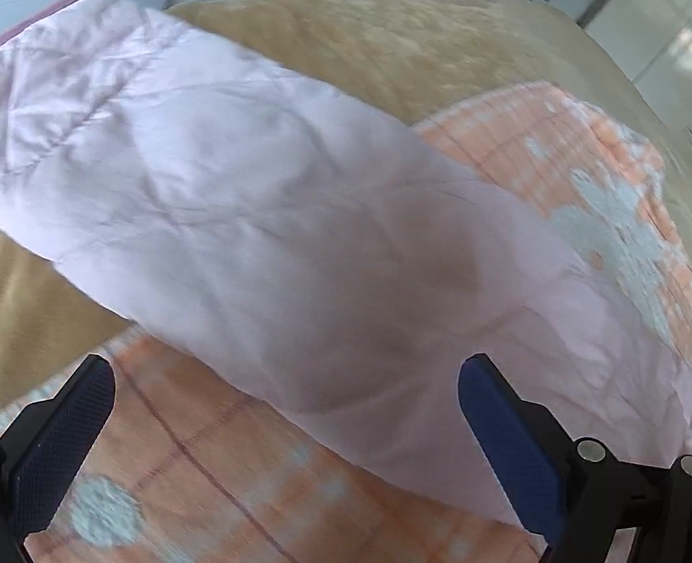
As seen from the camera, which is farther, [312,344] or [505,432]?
[312,344]

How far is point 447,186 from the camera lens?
21.0 cm

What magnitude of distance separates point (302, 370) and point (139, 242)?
67 millimetres

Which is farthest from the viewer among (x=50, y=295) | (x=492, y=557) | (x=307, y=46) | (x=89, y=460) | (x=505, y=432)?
(x=307, y=46)

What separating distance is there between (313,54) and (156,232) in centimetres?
20.6

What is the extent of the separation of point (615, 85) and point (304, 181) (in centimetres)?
110.4

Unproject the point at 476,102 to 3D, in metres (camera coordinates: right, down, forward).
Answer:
(0.113, -0.145, 0.320)

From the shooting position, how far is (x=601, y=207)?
0.378m

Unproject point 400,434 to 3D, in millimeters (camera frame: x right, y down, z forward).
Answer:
(20, 53, 141)

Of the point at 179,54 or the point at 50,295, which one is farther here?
the point at 179,54

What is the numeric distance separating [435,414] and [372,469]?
3.0cm

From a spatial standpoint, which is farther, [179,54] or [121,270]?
[179,54]

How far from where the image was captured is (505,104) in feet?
1.141

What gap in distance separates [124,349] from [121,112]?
9.8cm

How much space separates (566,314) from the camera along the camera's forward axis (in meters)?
0.217

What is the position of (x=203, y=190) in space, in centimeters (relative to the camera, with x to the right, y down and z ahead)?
(-5.1, -3.2, 14.2)

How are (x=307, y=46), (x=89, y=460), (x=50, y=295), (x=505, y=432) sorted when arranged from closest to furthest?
(x=505, y=432) < (x=89, y=460) < (x=50, y=295) < (x=307, y=46)

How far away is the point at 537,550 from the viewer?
18.5cm

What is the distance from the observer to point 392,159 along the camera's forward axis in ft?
0.643

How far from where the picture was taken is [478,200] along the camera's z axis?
0.223 metres

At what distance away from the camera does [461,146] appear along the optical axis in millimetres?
277

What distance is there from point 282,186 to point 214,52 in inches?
3.66

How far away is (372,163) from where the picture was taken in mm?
189
